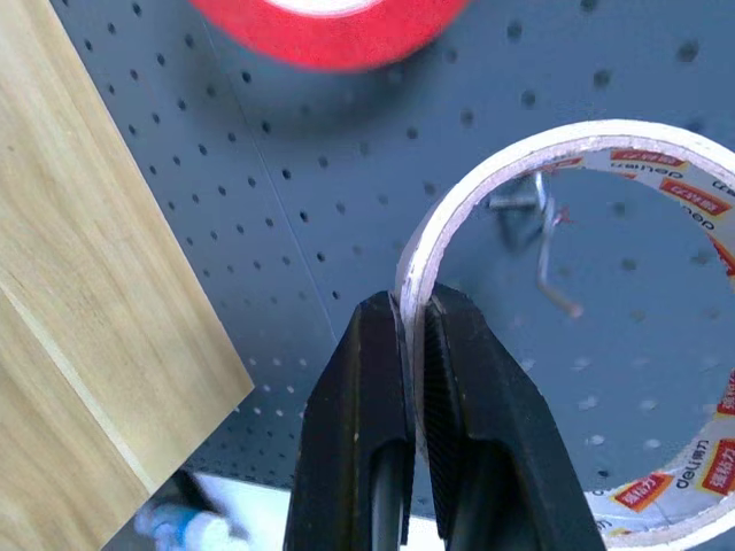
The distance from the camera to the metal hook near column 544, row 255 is 201 mm.
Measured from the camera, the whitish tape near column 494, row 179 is 87 mm away.
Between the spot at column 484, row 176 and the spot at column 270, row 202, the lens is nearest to the spot at column 484, row 176.
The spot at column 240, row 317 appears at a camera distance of 315 mm.
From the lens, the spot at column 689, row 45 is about 150 mm away.
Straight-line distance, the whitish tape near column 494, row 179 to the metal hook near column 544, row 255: 127 mm.
